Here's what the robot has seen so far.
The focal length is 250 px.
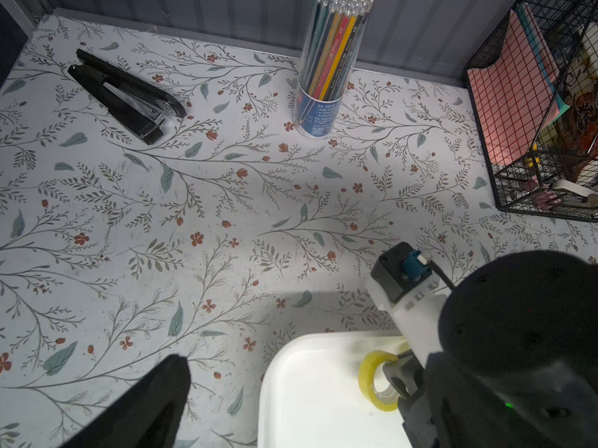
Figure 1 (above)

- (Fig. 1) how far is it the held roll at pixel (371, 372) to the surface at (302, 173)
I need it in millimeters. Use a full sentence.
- The held roll at pixel (371, 372) and the surface at (302, 173) sit about 253 millimetres from each other.
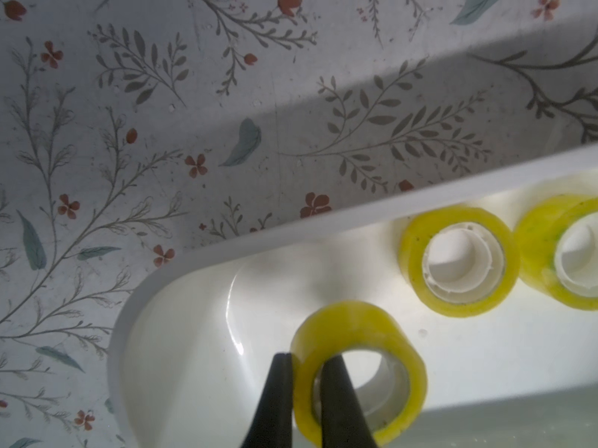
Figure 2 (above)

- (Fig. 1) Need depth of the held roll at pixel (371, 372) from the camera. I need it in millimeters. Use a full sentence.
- The held roll at pixel (371, 372) sits 242 millimetres from the camera.
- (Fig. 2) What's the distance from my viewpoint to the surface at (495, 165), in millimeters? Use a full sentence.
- The z-distance from the camera to the surface at (495, 165) is 122 millimetres.
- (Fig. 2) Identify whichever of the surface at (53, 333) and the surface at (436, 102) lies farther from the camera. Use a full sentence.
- Out of the surface at (53, 333) and the surface at (436, 102), the one further from the camera is the surface at (53, 333).
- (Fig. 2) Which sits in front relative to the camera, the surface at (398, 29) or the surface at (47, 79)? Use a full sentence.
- Of the surface at (398, 29) and the surface at (47, 79), the camera is closer to the surface at (398, 29).
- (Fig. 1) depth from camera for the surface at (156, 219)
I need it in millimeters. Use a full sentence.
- Judging by eye, the surface at (156, 219) is 322 millimetres from the camera.
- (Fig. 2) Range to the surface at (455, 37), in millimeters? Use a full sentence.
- The surface at (455, 37) lies at roughly 114 millimetres from the camera.
